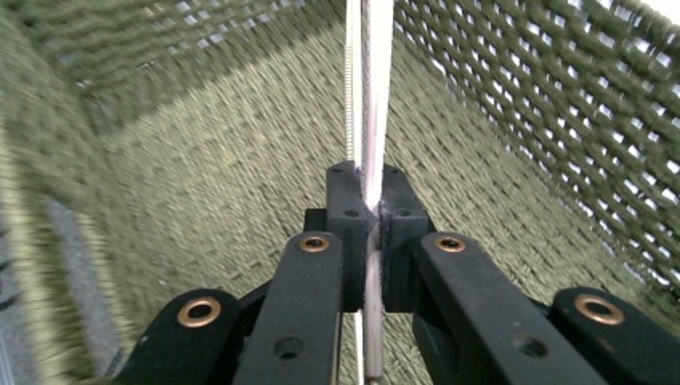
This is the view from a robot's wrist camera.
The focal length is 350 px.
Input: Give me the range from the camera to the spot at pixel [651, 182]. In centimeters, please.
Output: 18.4 cm
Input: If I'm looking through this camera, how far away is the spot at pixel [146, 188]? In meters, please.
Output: 0.239 m
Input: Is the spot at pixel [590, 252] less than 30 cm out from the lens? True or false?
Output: true
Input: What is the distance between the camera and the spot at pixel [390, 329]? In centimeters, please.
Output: 20.3 cm
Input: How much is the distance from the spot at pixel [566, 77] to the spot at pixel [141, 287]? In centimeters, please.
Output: 25.6 cm
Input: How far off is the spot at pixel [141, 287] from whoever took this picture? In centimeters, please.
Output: 17.7 cm
